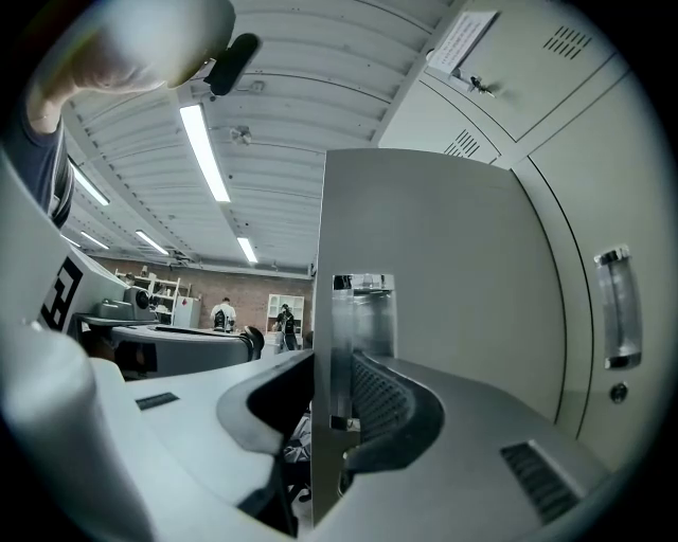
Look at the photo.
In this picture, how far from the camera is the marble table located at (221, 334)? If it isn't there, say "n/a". n/a
What depth does the camera see the spot at (246, 319) at? 13.5 ft.
Tell me how far it is between the spot at (261, 267) and the spot at (326, 124). 13.1 ft.
Using depth, how far is the door located at (425, 264) from the spot at (387, 188)? If it isn't there, say "n/a". 0.2 ft.
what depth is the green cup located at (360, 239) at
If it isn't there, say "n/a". n/a
